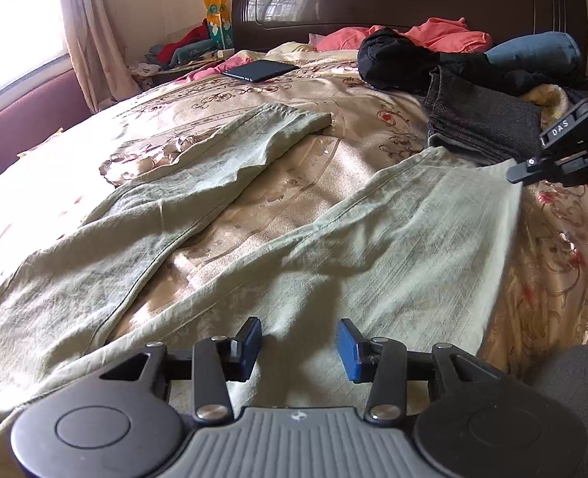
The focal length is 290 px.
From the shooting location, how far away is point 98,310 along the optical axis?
7.26 inches

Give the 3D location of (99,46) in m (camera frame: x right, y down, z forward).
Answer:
(-1.249, -1.264, 1.282)

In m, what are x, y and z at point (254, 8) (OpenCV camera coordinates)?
(-0.198, -1.146, 1.126)

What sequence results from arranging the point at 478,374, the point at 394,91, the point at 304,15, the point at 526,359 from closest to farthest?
the point at 478,374, the point at 526,359, the point at 394,91, the point at 304,15

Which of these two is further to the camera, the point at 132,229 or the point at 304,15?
the point at 304,15

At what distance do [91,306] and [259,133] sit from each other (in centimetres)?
30.5

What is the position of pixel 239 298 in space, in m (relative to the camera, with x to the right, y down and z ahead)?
(-0.034, 0.037, 0.181)

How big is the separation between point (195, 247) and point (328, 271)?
0.350 ft

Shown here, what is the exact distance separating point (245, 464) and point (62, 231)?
0.358 meters

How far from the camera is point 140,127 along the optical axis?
53.4 cm

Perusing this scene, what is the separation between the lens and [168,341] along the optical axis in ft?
0.513

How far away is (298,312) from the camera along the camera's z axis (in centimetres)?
17.0

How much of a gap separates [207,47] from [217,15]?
0.717ft

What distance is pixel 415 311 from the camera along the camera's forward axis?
0.156 metres

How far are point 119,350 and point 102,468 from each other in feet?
0.416

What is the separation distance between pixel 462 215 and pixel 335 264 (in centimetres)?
12.0

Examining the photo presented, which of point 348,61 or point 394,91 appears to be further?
point 348,61

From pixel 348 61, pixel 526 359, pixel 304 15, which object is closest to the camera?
pixel 526 359

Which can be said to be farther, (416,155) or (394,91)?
(394,91)

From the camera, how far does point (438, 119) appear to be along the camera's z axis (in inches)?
14.66

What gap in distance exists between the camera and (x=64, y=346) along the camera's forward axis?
15.7cm

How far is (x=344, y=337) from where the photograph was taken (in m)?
0.117

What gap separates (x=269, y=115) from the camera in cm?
41.6
